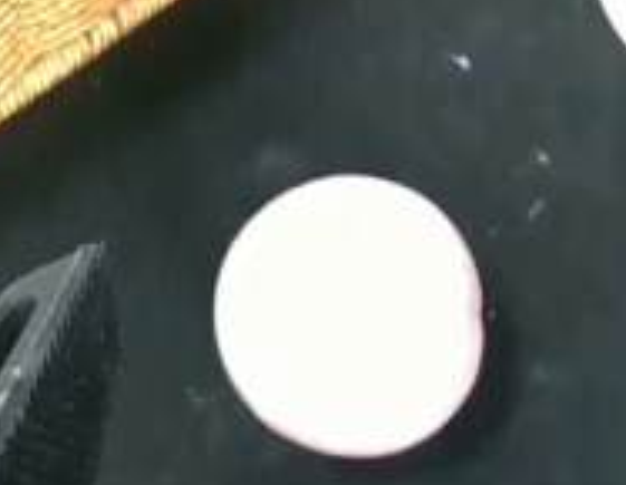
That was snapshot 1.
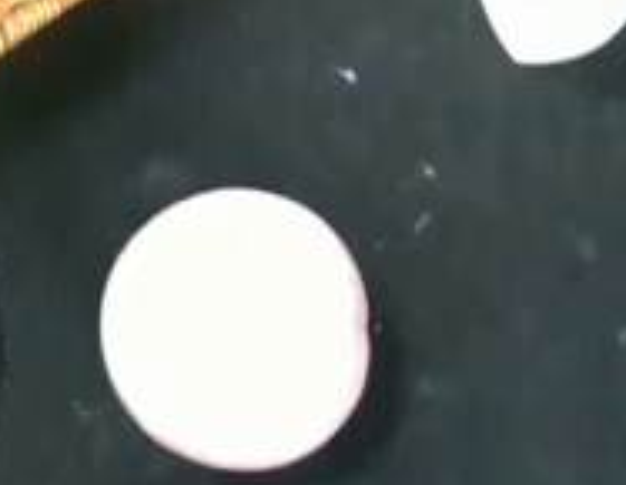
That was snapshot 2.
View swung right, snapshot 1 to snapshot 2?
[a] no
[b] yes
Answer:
b
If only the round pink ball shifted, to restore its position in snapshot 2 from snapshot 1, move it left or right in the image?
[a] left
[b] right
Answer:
a
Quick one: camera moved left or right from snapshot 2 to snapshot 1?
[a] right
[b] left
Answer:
b
